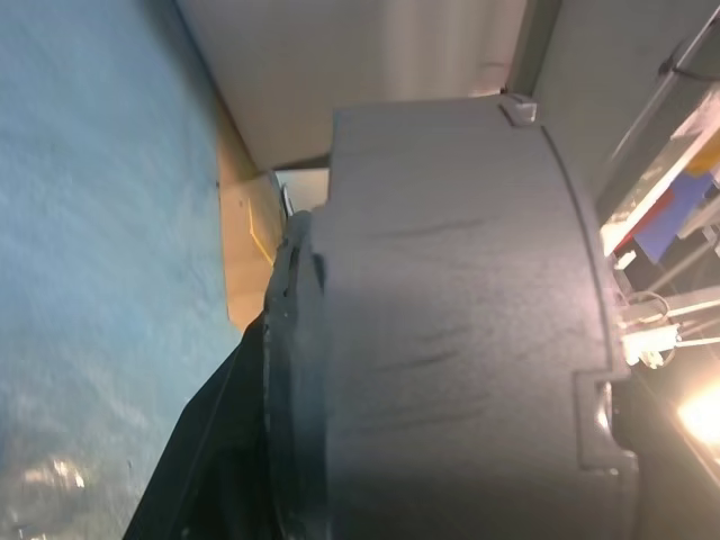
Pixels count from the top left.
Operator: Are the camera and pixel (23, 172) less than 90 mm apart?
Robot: nope
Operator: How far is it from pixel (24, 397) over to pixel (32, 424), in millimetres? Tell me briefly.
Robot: ~10 mm
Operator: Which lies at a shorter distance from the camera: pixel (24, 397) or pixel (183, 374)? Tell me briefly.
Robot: pixel (24, 397)
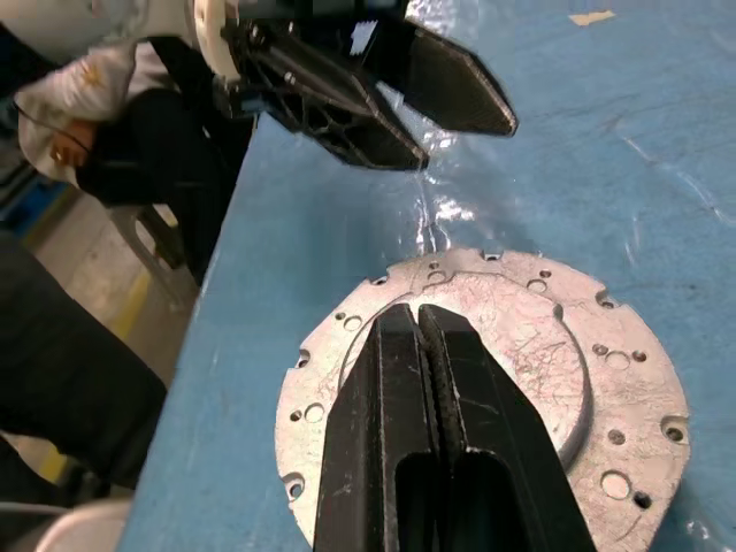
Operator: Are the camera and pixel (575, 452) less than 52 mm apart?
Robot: nope
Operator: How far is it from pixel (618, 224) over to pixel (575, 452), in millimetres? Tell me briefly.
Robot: ~122 mm
